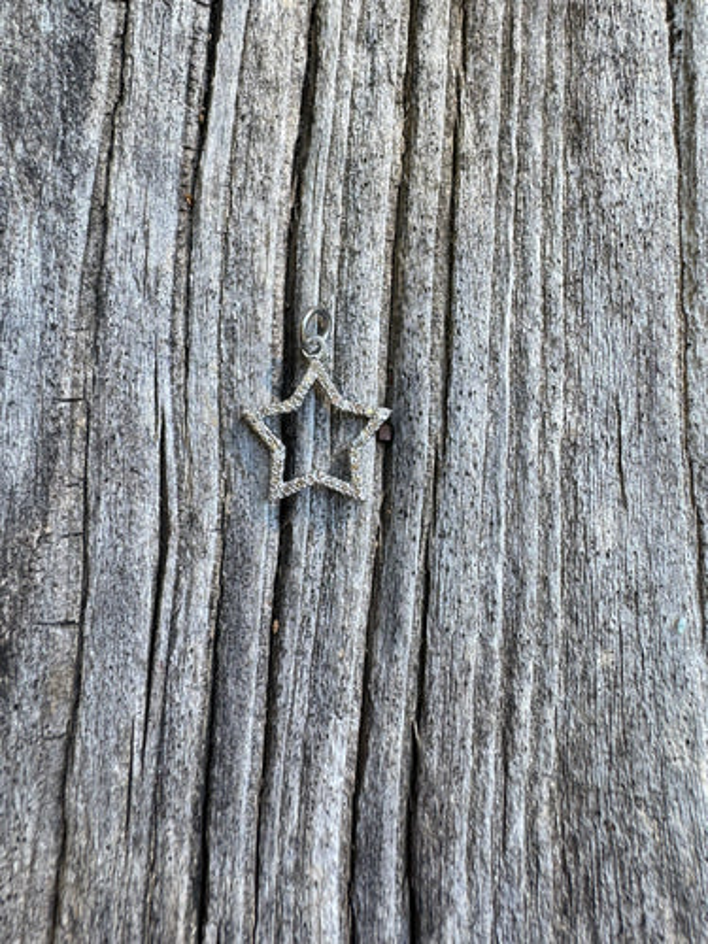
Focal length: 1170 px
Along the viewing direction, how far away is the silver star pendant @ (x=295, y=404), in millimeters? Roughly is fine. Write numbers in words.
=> one hundred twenty-one millimetres
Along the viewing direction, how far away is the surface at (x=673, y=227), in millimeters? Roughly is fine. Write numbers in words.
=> one hundred twenty-five millimetres
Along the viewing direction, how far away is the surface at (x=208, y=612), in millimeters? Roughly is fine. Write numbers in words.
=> one hundred nineteen millimetres
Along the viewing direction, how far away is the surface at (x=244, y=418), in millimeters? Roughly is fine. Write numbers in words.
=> one hundred twenty-one millimetres
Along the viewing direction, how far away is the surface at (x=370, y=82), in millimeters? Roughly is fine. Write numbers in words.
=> one hundred twenty-five millimetres
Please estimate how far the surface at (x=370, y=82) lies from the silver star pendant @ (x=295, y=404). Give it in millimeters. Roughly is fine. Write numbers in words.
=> thirty-six millimetres
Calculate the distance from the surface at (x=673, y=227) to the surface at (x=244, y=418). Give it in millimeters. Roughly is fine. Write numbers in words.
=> fifty millimetres
